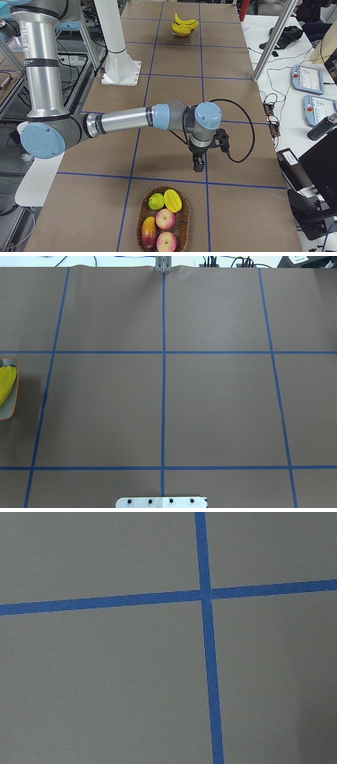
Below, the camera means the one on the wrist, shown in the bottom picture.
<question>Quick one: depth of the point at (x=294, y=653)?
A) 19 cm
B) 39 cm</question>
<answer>B) 39 cm</answer>
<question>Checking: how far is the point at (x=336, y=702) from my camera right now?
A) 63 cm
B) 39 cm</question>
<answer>B) 39 cm</answer>
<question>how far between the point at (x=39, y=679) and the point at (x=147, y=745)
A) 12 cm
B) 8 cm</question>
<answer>A) 12 cm</answer>
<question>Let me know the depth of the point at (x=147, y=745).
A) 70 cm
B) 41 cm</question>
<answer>B) 41 cm</answer>
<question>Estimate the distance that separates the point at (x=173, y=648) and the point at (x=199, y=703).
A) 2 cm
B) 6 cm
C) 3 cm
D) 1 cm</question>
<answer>B) 6 cm</answer>
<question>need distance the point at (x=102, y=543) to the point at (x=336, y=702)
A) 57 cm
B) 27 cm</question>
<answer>B) 27 cm</answer>
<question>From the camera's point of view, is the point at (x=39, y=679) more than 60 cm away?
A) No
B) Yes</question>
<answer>A) No</answer>
